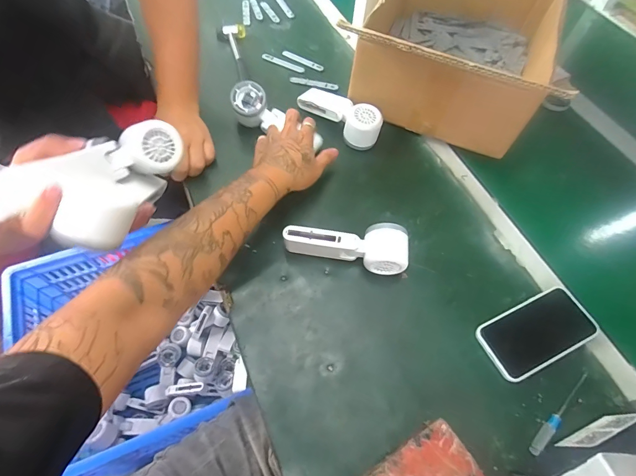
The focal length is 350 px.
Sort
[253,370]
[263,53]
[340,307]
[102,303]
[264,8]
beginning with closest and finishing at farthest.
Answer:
[102,303], [253,370], [340,307], [263,53], [264,8]

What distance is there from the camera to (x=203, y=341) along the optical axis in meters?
1.074

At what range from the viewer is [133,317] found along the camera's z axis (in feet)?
0.970

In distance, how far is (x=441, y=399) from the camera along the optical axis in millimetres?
415

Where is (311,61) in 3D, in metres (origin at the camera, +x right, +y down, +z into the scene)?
(-0.014, -0.361, 0.728)

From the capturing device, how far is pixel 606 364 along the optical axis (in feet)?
1.496

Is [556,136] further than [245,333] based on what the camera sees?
Yes

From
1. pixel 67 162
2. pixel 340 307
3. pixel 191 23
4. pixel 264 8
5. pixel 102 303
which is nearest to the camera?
pixel 102 303

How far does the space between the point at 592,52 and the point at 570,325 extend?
3.023 ft

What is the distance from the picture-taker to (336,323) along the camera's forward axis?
1.497ft

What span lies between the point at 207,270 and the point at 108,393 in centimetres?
13.9

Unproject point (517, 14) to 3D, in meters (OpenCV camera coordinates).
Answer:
(0.389, -0.437, 0.700)

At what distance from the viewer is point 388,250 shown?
1.528ft

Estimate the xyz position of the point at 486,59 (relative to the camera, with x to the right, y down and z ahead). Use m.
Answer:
(0.323, -0.342, 0.688)

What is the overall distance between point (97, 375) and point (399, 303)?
34.6cm

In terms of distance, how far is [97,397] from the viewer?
0.241 metres

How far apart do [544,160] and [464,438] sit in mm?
649

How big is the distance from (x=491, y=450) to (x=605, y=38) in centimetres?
110.0

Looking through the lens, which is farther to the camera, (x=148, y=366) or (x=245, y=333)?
(x=148, y=366)

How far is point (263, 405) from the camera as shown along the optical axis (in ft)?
1.307

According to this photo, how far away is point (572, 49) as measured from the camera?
102.6 cm

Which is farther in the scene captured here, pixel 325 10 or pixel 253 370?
pixel 325 10

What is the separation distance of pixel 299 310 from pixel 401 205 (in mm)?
230
